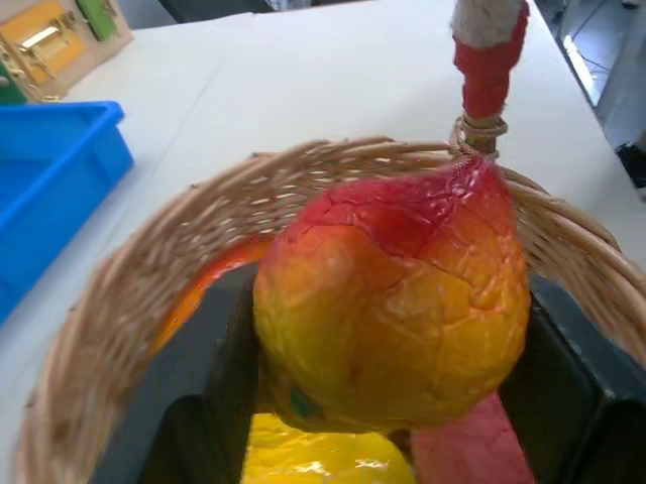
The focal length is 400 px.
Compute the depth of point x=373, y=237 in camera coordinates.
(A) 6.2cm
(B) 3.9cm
A

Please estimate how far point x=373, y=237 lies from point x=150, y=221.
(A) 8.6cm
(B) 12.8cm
B

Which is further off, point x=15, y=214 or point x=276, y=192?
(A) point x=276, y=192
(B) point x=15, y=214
B

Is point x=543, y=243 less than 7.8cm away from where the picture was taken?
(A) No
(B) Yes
A

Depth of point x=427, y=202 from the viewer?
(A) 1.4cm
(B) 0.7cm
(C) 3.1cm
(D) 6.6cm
D

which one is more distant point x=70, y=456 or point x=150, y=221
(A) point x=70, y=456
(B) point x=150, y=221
B

